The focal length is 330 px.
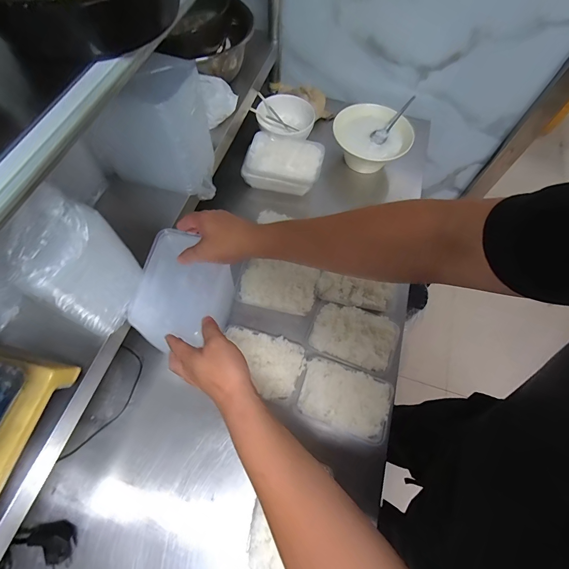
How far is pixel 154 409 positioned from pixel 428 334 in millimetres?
1131

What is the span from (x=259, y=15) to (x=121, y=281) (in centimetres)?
76.7

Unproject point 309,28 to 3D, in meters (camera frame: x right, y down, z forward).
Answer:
(0.065, -0.665, 0.844)

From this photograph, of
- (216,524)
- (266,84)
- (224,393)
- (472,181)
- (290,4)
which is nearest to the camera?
(224,393)

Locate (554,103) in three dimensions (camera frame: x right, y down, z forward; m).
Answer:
(0.763, -0.513, 0.920)

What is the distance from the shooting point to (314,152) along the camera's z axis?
0.739 meters

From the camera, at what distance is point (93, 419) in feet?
1.883

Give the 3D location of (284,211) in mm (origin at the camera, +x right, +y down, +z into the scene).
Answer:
(1, -196, 871)

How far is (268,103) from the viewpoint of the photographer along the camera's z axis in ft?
2.773

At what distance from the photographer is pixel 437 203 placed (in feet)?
1.066

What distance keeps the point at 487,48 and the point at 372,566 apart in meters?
1.020

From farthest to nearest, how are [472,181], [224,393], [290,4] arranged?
[472,181]
[290,4]
[224,393]

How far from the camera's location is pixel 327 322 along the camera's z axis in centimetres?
63.5

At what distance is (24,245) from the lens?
12.55 inches

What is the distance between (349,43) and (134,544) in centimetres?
114.4

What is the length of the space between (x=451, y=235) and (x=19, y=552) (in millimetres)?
733

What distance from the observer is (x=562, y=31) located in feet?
2.312

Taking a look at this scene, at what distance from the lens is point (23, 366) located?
1.310ft

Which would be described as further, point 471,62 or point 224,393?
point 471,62

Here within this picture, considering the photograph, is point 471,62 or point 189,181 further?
point 471,62

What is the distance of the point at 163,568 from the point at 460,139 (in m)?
1.253

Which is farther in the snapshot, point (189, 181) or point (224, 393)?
point (189, 181)

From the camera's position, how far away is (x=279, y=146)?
0.741m
